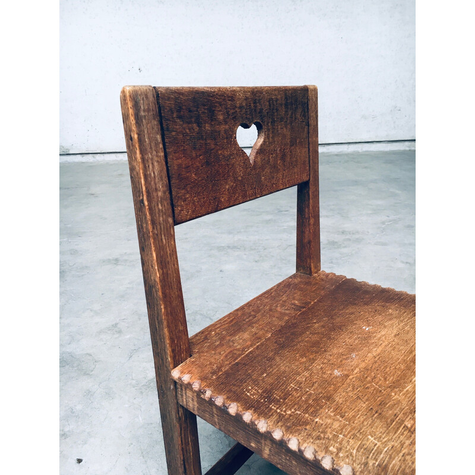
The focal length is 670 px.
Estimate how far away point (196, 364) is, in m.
1.140
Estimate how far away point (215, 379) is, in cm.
109.9
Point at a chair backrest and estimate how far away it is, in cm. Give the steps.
Position in the image: (213, 179)
Edges: (156, 366), (260, 88)
Span in pixels = √((260 - 156)² + (366 - 88)²) = 297 px
Actual span ≈ 50.4 cm
Distance from the camera = focal length · actual span / span in pixels = 670 · 50.4 / 297 = 113.7 cm
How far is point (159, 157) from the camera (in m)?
1.058
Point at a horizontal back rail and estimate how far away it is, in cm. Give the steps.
Position in the image: (219, 148)
Edges: (167, 162), (308, 123)
Span in pixels = √((308 - 167)² + (162 - 123)²) = 146 px
Actual span ≈ 25.7 cm
Distance from the camera = focal length · actual span / span in pixels = 670 · 25.7 / 146 = 117.9 cm
